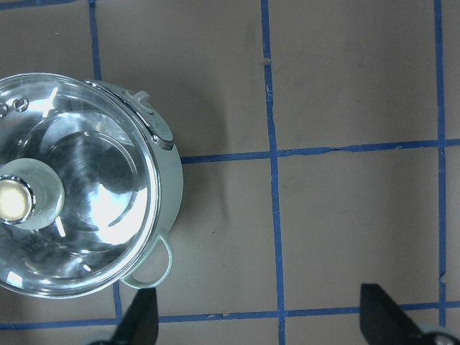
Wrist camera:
Input: Guess how far the lid @ (94,195) is from the lens. (in mm) Just the number.
Output: 425
Input: What left-right shift would put the TCP in line with the lid @ (94,195)? (in mm)
Output: left by 189
Input: How far is the lid @ (94,195) displaced vertically from the end effector's aim, in the end effector frame? (in mm)
Output: up by 5
